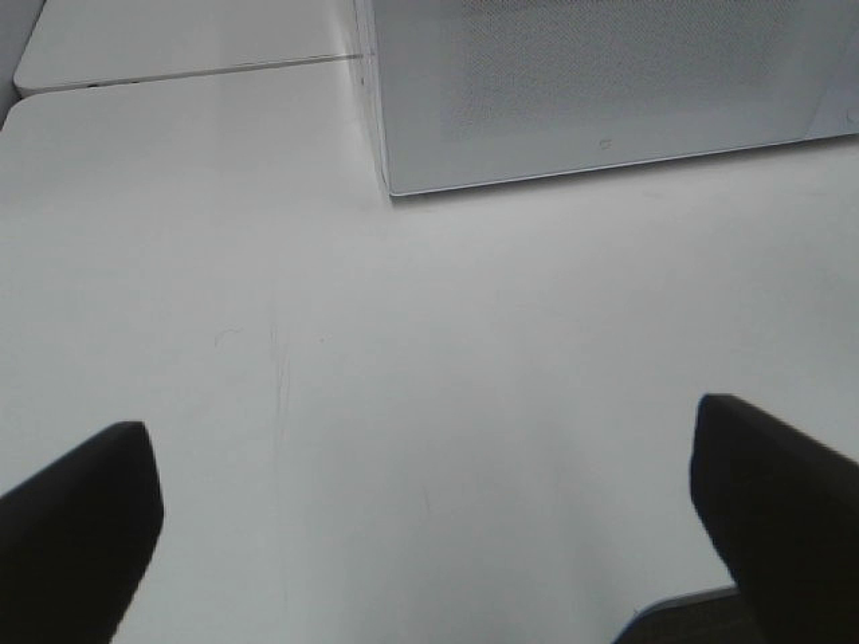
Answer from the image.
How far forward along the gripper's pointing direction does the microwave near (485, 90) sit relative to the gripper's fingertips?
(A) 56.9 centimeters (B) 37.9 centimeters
(B)

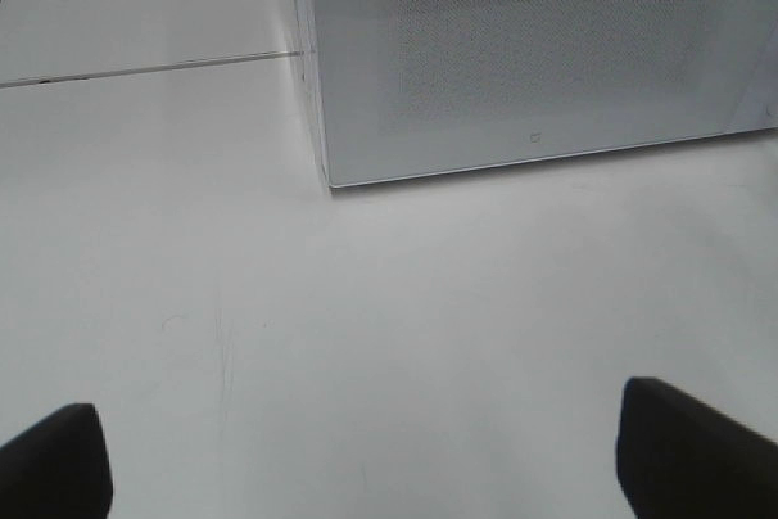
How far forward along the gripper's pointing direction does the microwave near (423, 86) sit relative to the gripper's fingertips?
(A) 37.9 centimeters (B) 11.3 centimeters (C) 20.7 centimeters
(A)

